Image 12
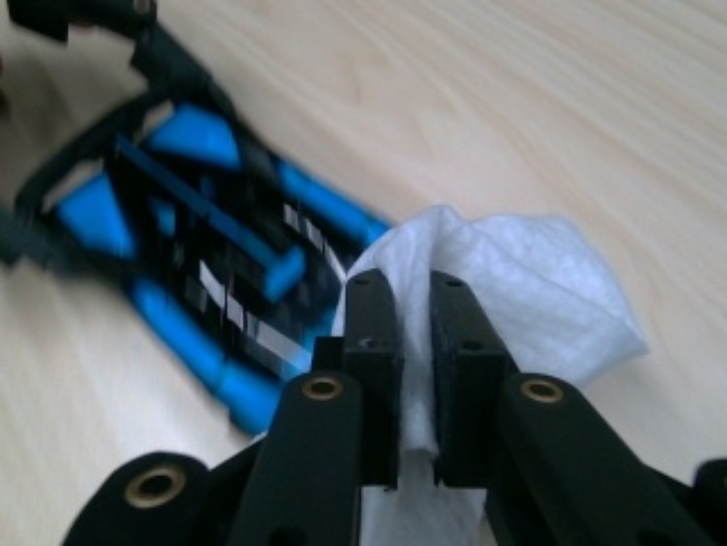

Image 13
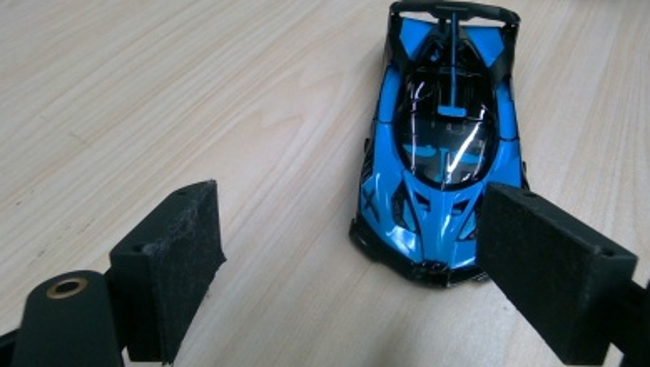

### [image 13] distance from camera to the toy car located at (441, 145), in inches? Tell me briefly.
About 6.0 in.

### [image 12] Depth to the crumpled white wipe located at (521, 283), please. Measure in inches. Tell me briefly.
Close to 4.0 in.

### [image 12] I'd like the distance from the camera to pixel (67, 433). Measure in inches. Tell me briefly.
About 5.4 in.

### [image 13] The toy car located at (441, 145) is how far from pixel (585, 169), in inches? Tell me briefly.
~3.2 in

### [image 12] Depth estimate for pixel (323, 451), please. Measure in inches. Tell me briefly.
Somewhere near 2.2 in.

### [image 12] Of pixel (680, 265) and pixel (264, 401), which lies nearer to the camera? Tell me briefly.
Pixel (264, 401) is nearer.

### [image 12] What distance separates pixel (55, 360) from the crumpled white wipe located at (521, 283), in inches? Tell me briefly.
Looks like 5.4 in.

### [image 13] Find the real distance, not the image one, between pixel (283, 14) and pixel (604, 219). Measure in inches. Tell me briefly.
Approximately 8.8 in.

